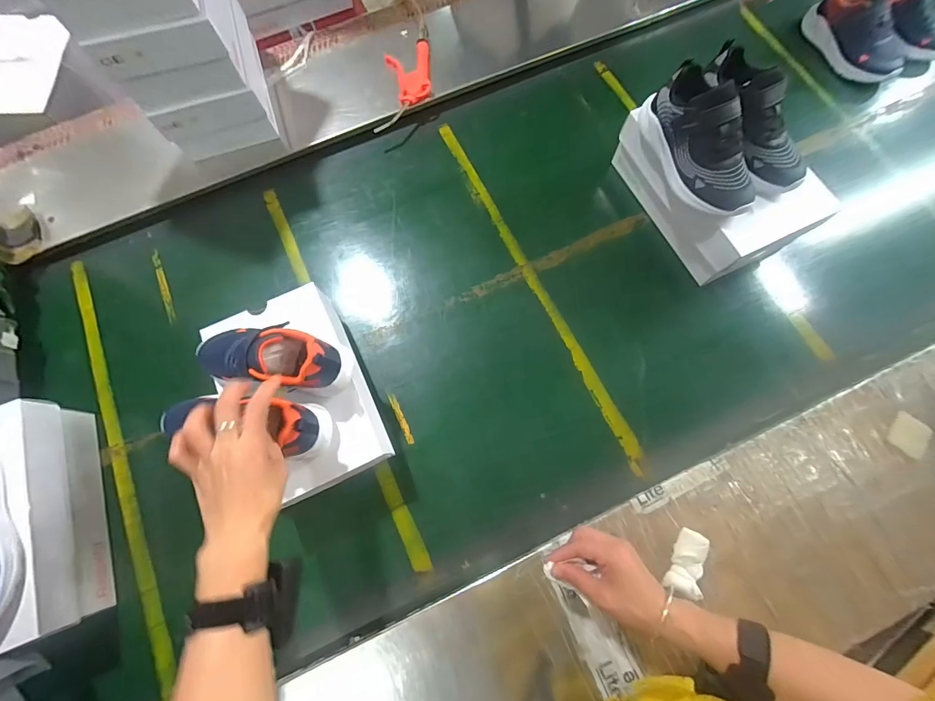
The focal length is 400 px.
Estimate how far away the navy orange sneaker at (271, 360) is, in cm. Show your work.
Edge pixels: (197, 347), (344, 360)
Physical size across the line of sight: about 18.1 cm
Apparent size = sqrt((344 - 197)^2 + (360 - 347)^2) = 148 px
Depth = focal length * physical size / apparent size = 400 * 18.1 / 148 = 48.9 cm
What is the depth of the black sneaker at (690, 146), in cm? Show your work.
Edge pixels: (680, 65), (747, 208)
Physical size across the line of sight: about 22.4 cm
Apparent size = sqrt((747 - 680)^2 + (208 - 65)^2) = 158 px
Depth = focal length * physical size / apparent size = 400 * 22.4 / 158 = 56.7 cm
